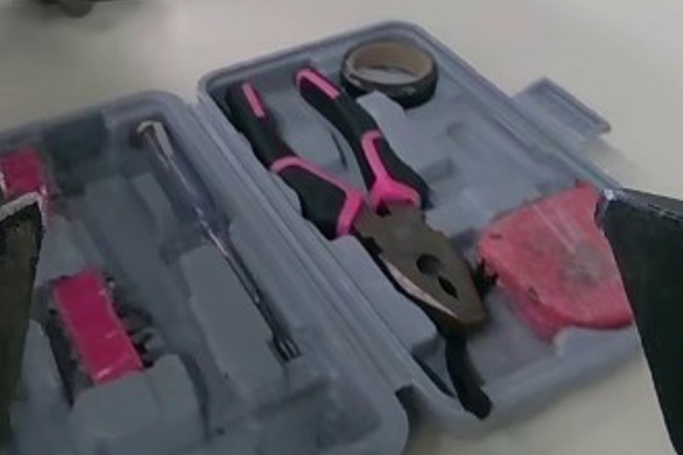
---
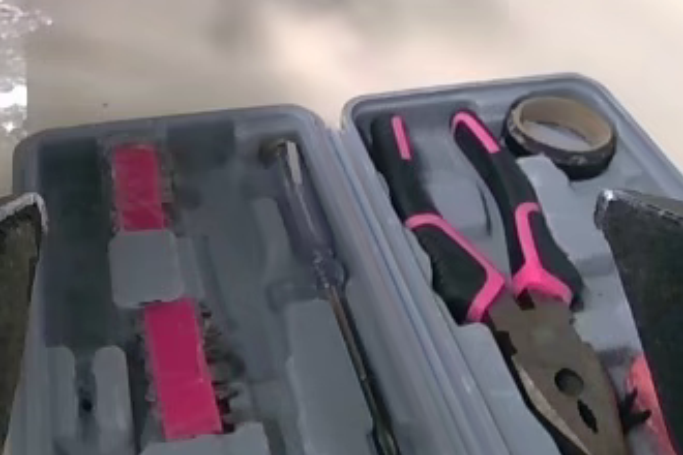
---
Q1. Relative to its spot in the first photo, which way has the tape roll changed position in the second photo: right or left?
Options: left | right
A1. right

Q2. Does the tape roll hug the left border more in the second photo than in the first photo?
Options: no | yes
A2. no

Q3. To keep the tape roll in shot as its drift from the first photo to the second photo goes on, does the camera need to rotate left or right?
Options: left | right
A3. right

